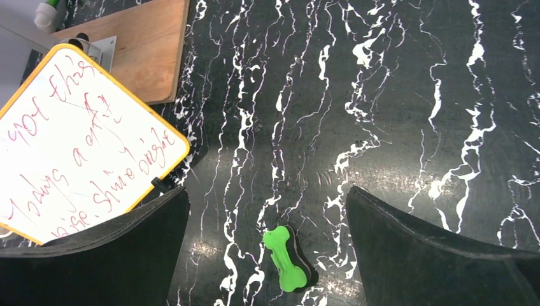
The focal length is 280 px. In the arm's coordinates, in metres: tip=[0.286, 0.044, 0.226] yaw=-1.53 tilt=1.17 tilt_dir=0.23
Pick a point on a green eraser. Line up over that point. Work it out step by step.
Green eraser: pixel (278, 238)
Spot straight below the gripper: (332, 211)
Error right in the image ≈ -0.065 m
Error up in the image ≈ -0.032 m
Image right, in the arm's axes = (cos(yaw), sin(yaw)) = (cos(-1.53), sin(-1.53)) = (0.041, -0.999)
Image up, in the arm's axes = (-sin(yaw), cos(yaw)) = (0.999, 0.041)
Move = error right × image right + error up × image up = -0.065 × (0.041, -0.999) + (-0.032) × (0.999, 0.041) = (-0.035, 0.064) m
Target = tip + move = (0.286, 0.044) + (-0.035, 0.064) = (0.251, 0.108) m
Length of the move = √((-0.035)² + 0.064²) = 0.073 m
Already lined up (within 0.02 m)? 0.073 ≥ 0.02, so no
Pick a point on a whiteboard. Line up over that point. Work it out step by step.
Whiteboard: pixel (88, 143)
Spot straight below the gripper: (332, 211)
Error right in the image ≈ -0.321 m
Error up in the image ≈ 0.098 m
Image right, in the arm's axes = (cos(yaw), sin(yaw)) = (cos(-1.53), sin(-1.53)) = (0.041, -0.999)
Image up, in the arm's axes = (-sin(yaw), cos(yaw)) = (0.999, 0.041)
Move = error right × image right + error up × image up = -0.321 × (0.041, -0.999) + 0.098 × (0.999, 0.041) = (0.085, 0.325) m
Target = tip + move = (0.286, 0.044) + (0.085, 0.325) = (0.371, 0.369) m
Length of the move = √(0.085² + 0.325²) = 0.336 m
Already lined up (within 0.02 m)? 0.336 ≥ 0.02, so no
